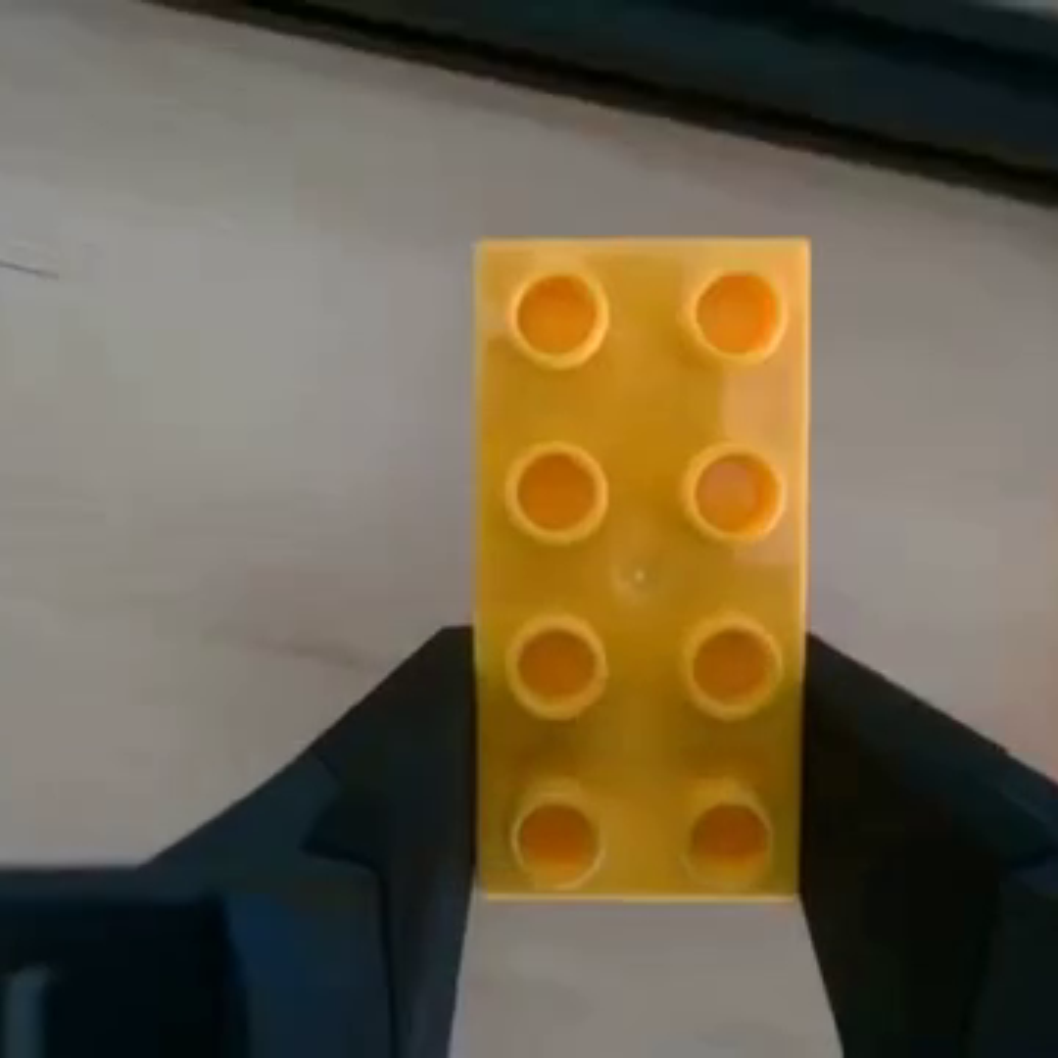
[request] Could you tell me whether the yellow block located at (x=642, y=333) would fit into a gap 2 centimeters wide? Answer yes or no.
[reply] no
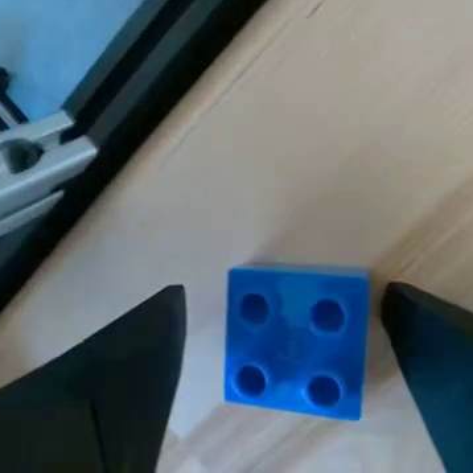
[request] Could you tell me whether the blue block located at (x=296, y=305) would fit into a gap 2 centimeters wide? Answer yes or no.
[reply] no
